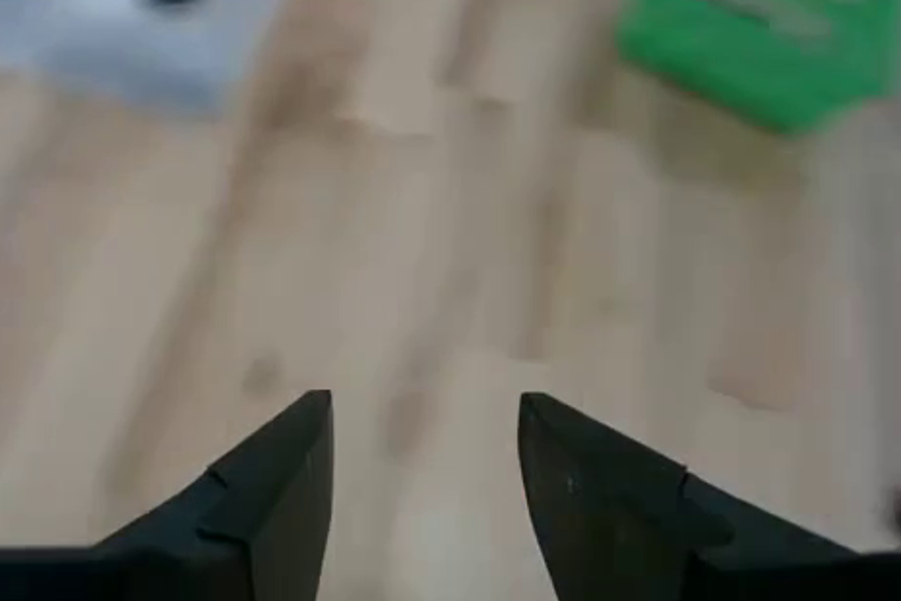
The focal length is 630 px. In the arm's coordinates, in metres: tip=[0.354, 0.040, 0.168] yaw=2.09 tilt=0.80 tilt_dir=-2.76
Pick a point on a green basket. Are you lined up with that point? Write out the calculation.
Green basket: pixel (774, 31)
Where the gripper would land, going straight down: (343, 531)
Offset right in the picture ≈ 0.223 m
Offset up in the picture ≈ 0.249 m
Picture right, in the arm's axes = (cos(yaw), sin(yaw)) = (cos(2.09), sin(2.09)) = (-0.496, 0.868)
Picture up, in the arm's axes = (-sin(yaw), cos(yaw)) = (-0.868, -0.496)
Move = offset right · picture right + offset up · picture up = 0.223 · (-0.496, 0.868) + 0.249 · (-0.868, -0.496) = (-0.327, 0.070) m
Target = tip + move = (0.354, 0.040) + (-0.327, 0.070) = (0.027, 0.110) m
Distance to move = √((-0.327)² + 0.070²) = 0.334 m
Lined up (within 0.02 m)? 0.334 ≥ 0.02, so no
